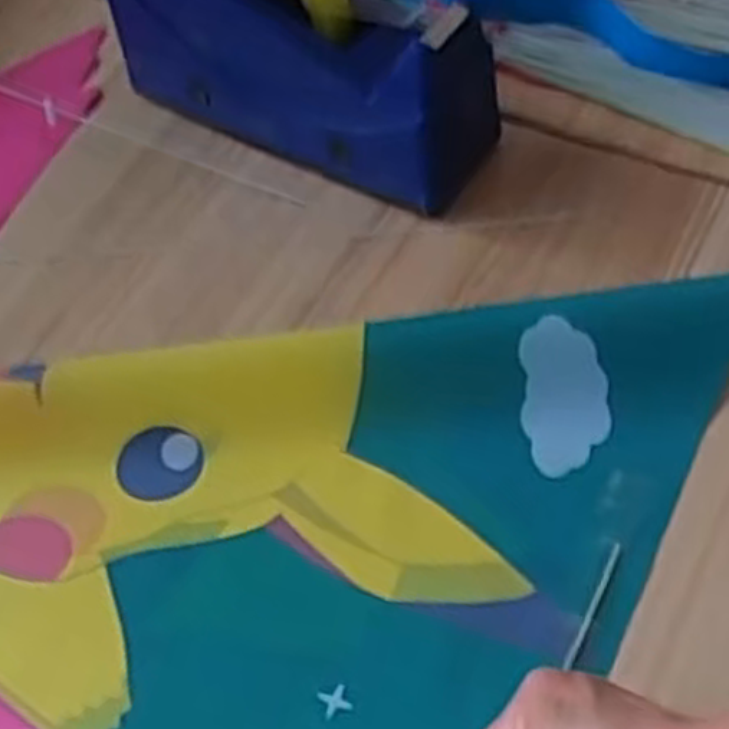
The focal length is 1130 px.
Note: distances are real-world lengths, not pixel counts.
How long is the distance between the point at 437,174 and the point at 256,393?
0.469ft

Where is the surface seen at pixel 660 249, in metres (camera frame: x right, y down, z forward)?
(0.149, -0.058, 0.558)

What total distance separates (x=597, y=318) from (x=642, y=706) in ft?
0.644

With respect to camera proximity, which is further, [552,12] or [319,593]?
[552,12]

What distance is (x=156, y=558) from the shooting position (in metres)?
0.479

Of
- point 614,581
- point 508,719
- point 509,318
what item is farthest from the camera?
point 509,318

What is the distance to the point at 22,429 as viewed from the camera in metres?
0.505

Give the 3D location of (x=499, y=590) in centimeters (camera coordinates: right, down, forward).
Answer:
(5.5, 9.1, 45.3)

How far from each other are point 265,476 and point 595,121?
26.9 cm

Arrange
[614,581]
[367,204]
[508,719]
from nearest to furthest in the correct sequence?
[508,719]
[614,581]
[367,204]

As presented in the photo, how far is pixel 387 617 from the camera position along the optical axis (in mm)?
451

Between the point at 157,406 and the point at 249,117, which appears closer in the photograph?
the point at 157,406

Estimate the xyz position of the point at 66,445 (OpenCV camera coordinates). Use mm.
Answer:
(-129, 35, 504)

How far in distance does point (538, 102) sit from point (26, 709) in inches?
15.42

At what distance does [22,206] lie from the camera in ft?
1.946

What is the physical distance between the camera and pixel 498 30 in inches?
24.95

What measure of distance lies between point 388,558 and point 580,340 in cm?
12.7

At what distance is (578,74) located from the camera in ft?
2.014

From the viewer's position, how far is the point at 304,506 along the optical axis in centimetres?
48.4

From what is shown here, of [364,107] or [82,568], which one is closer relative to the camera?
[82,568]

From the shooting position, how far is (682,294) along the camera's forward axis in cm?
50.6

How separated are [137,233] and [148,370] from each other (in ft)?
0.324

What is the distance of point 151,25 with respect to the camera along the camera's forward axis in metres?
0.593
